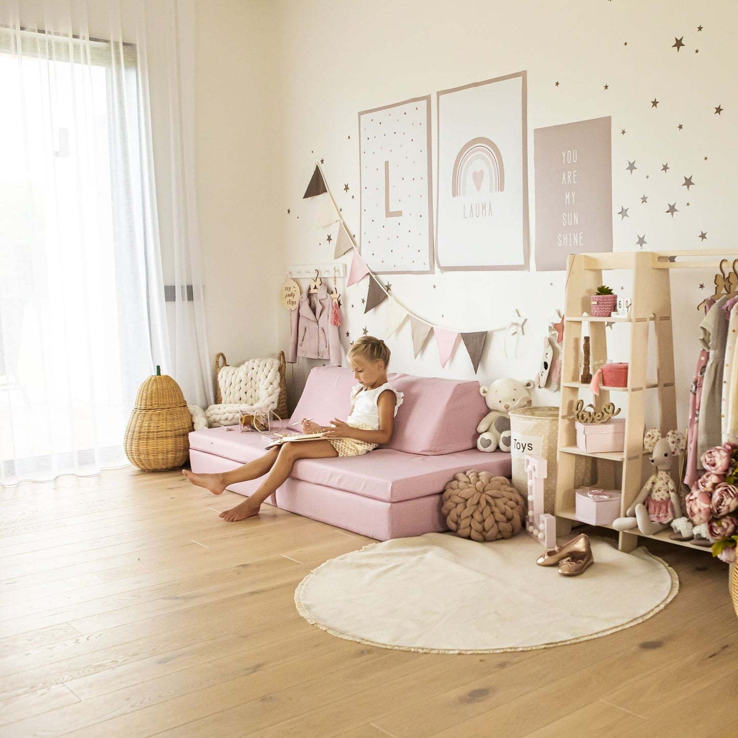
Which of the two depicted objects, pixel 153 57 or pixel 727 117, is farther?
pixel 153 57

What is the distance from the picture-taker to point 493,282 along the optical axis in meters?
3.89

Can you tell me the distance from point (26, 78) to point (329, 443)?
2496mm

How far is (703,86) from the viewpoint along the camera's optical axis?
3006 millimetres

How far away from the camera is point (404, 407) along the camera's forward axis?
3.91 metres

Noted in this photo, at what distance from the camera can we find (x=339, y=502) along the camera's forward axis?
3.47 meters

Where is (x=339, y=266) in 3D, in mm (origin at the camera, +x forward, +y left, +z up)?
(4773, 168, 583)

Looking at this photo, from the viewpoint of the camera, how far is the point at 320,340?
4.91 metres

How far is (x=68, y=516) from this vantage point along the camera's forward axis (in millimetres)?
3773

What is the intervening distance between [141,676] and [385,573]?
961 mm

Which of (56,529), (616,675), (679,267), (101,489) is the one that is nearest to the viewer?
(616,675)

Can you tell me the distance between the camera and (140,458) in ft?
15.1

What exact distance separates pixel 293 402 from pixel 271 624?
9.27ft

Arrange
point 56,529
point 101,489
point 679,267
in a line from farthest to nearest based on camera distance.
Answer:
point 101,489, point 56,529, point 679,267

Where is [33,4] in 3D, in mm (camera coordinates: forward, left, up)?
(4320, 1721, 1873)

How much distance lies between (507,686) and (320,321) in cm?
309

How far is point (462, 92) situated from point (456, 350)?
1212 millimetres

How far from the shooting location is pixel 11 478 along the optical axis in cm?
438

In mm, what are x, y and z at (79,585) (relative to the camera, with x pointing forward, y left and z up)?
(2889, 995, -744)

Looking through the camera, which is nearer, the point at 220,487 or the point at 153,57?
the point at 220,487

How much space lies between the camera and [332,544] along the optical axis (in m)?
3.27

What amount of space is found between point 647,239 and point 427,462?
1248mm

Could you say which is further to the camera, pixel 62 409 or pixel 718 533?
pixel 62 409
